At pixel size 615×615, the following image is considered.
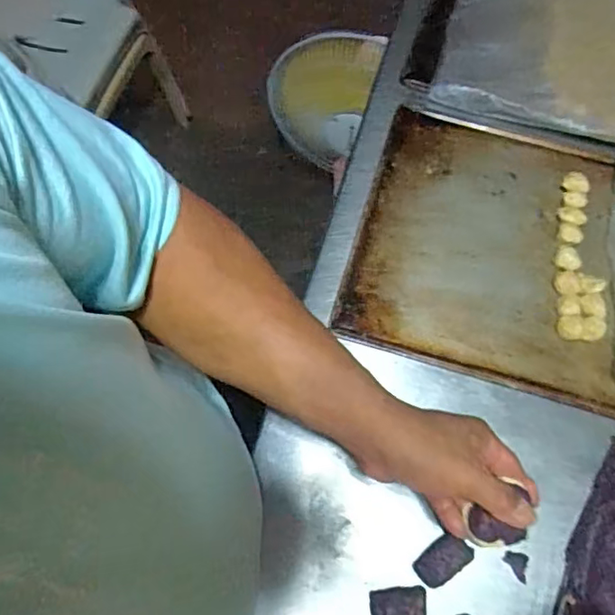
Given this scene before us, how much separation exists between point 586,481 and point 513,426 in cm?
8.8

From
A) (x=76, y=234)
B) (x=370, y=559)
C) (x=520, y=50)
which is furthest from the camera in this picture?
(x=520, y=50)

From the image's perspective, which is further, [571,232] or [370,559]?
[571,232]

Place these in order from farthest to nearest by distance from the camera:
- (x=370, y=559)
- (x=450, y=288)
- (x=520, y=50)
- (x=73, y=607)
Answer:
(x=520, y=50) > (x=450, y=288) > (x=370, y=559) > (x=73, y=607)

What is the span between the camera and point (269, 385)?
1.352ft

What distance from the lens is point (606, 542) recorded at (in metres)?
0.512

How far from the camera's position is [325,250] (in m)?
0.667

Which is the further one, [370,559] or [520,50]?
[520,50]

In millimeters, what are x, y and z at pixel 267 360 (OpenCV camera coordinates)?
(-27, 35, 403)

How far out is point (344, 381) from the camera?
0.406m

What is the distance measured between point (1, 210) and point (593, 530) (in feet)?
1.803

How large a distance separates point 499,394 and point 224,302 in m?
0.354

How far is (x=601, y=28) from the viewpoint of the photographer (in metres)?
0.690

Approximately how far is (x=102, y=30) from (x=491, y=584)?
4.169 feet

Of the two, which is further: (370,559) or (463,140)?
(463,140)

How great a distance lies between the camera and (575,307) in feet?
2.033

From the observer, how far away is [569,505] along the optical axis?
57.2 cm

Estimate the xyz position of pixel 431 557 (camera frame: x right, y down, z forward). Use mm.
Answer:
(120, 236, 555)

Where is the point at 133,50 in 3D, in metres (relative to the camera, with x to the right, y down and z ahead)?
(-0.395, -0.589, 1.284)

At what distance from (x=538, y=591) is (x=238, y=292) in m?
0.418

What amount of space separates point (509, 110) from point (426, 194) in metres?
0.162

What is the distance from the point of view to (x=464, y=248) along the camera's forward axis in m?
0.663

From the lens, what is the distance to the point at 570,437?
59.2cm
